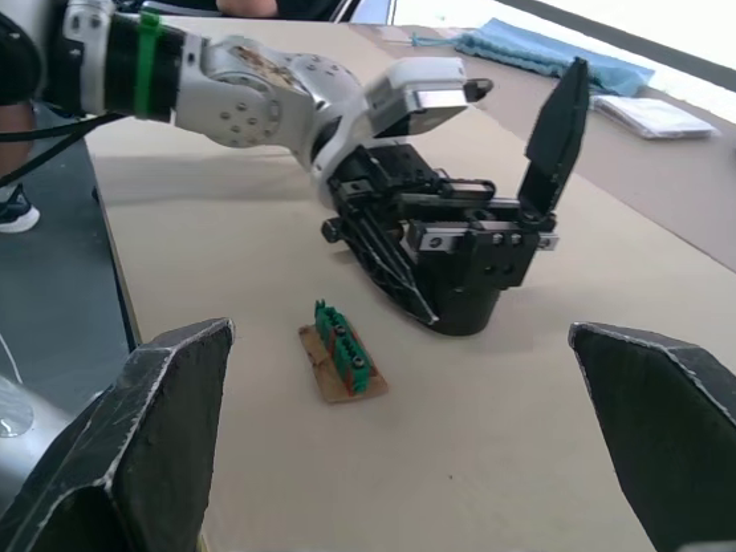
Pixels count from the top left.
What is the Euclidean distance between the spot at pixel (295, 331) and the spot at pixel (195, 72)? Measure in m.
0.168 m.
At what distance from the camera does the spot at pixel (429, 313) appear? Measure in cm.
26.1 cm.
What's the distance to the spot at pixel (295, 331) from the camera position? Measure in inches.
9.9 in.
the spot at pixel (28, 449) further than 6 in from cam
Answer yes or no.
Yes.
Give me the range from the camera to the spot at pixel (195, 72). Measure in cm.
30.4 cm.
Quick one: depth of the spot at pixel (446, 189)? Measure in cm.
25.4 cm.
